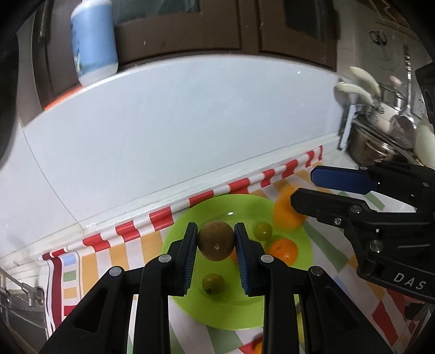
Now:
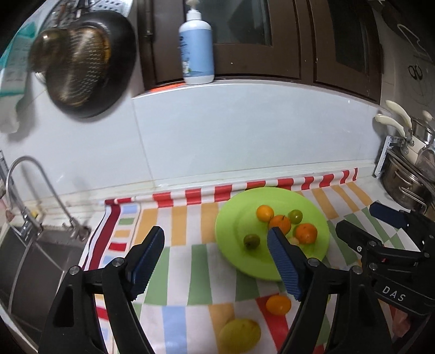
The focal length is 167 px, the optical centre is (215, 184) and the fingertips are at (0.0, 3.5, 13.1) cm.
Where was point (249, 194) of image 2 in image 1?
[196, 212]
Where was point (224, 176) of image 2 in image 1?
[159, 197]
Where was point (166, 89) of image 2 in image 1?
[60, 101]
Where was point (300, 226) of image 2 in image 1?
[273, 246]
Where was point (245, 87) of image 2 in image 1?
[164, 70]
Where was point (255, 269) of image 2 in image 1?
[230, 319]
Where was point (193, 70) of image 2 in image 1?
[86, 64]
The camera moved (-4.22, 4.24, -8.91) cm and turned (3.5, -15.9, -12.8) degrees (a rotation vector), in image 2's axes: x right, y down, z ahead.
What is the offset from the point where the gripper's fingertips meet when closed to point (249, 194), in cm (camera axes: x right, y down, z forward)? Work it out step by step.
Same point in image 1: (196, 212)
Lens distortion: small
With the camera's turn undone = (196, 212) rotated by (-3.5, 15.9, 12.8) degrees = (235, 223)
Shift in y = 223 − 194 = 29 px
Pixels from centre = 223 − 184 = 39 px
Depth = (focal length × move down − pixels from centre × move ahead) ÷ shift = (167 × 4.24 − 39 × (-8.91)) ÷ 29 = (708.08 − (-347.49)) ÷ 29 = 1055.57 ÷ 29 = 36.4 cm
Right of the camera ≈ 7.6 cm
Down from the camera ≈ 2.1 cm
From the fingertips = (right, down, depth) − fingertips = (7.6, 2.1, 36.4) − (0.0, 3.5, 13.1) = (7.6, -1.4, 23.3) cm
Is that point where the fingertips would close? no
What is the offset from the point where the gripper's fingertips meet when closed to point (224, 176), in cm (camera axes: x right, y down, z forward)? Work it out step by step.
Same point in image 1: (159, 197)
Lens distortion: small
With the camera's turn undone = (159, 197) rotated by (-3.5, 15.9, 12.8) degrees = (204, 199)
Shift in y = 199 − 176 = 23 px
Pixels from centre = 199 − 184 = 15 px
Depth = (focal length × move down − pixels from centre × move ahead) ÷ shift = (167 × 4.24 − 15 × (-8.91)) ÷ 23 = (708.08 − (-133.65)) ÷ 23 = 841.73 ÷ 23 = 36.6 cm
Right of the camera = (x − centre x) × depth ÷ focal length = (224 − 215) × 36.6 ÷ 167 = 2.0 cm
Down from the camera = (y − centre y) × depth ÷ focal length = (176 − 184) × 36.6 ÷ 167 = -1.8 cm
From the fingertips = (right, down, depth) − fingertips = (2.0, -1.8, 36.6) − (0.0, 3.5, 13.1) = (2.0, -5.3, 23.5) cm
Is that point where the fingertips would close? no
